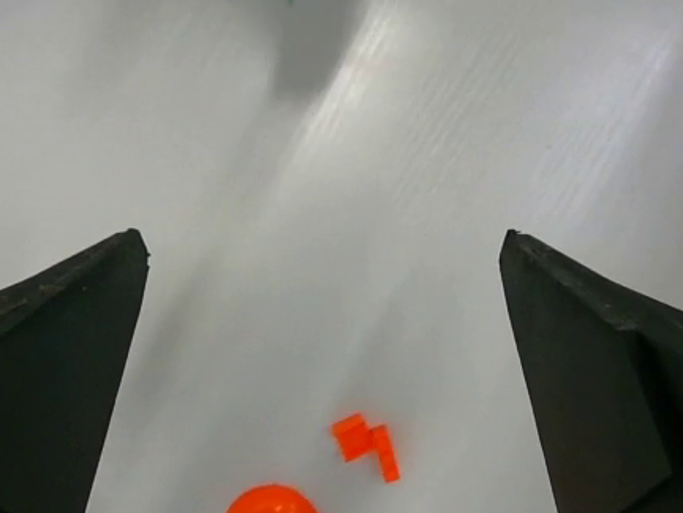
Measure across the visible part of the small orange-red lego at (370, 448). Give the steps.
Real size ≈ 2.3 cm
Endpoints: (346, 460), (390, 440)
Size in the image = √((390 − 346)² + (460 − 440)²) = 48 px
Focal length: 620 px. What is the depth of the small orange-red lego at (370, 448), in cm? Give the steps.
Distance = focal length × real size / size in the image = 620 × 2.3 / 48 = 29.7 cm
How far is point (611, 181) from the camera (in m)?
0.30
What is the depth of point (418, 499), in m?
0.30
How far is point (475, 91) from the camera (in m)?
0.30
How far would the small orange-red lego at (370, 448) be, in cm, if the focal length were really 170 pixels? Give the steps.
Distance = focal length × real size / size in the image = 170 × 2.3 / 48 = 8.1 cm
